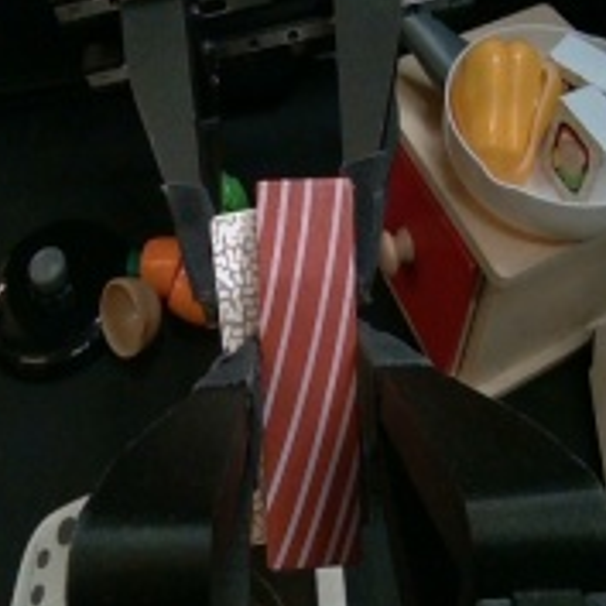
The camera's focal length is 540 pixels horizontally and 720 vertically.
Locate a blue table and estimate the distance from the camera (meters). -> can't see any blue table
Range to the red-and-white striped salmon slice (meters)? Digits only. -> 0.128
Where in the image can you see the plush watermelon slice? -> not in the image
